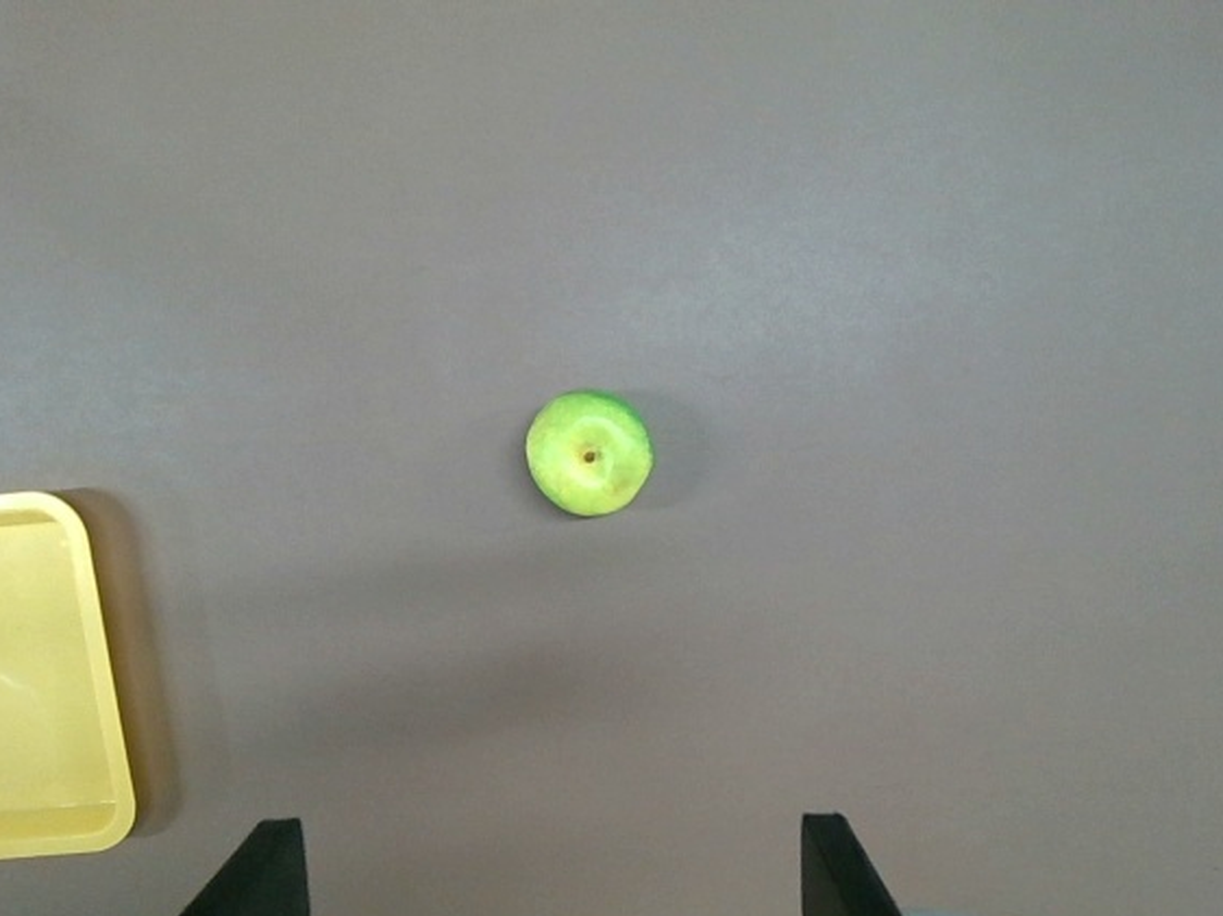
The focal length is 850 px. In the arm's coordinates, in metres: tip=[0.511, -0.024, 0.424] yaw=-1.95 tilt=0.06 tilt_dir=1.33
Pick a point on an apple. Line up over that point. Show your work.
Apple: pixel (590, 453)
Spot straight below the gripper: (626, 534)
Error right in the picture ≈ -0.019 m
Error up in the picture ≈ 0.059 m
Picture right, in the arm's axes = (cos(yaw), sin(yaw)) = (cos(-1.95), sin(-1.95)) = (-0.370, -0.929)
Picture up, in the arm's axes = (-sin(yaw), cos(yaw)) = (0.929, -0.370)
Move = error right · picture right + error up · picture up = -0.019 · (-0.370, -0.929) + 0.059 · (0.929, -0.370) = (0.062, -0.004) m
Goal = tip + move = (0.511, -0.024) + (0.062, -0.004) = (0.573, -0.028) m
Length of the move = √(0.062² + (-0.004)²) = 0.062 m
Lined up before the move (within 0.02 m)? 0.062 ≥ 0.02, so no
